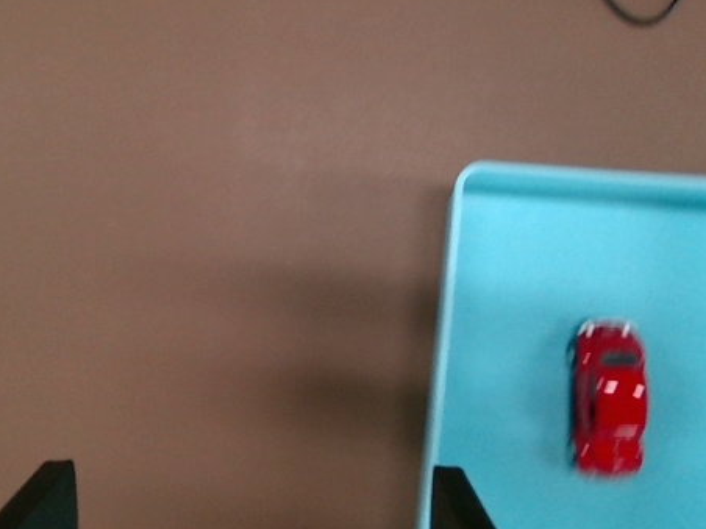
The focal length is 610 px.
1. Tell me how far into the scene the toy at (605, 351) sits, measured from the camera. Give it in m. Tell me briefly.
Along the camera's viewing axis, the toy at (605, 351) is 0.409 metres out.
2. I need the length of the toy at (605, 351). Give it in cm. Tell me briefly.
Physically, the toy at (605, 351) is about 10.6 centimetres in length.
